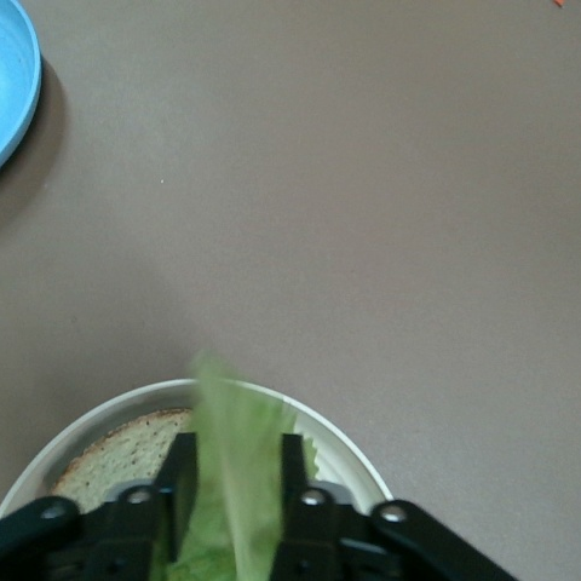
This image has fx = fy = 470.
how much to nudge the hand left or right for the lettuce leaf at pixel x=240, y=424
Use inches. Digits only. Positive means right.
-0.1
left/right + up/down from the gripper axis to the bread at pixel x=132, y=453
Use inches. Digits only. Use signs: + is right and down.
(-2.2, 0.9)
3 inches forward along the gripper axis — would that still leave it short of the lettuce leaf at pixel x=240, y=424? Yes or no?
no
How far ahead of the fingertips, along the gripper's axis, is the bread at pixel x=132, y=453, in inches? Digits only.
2.3
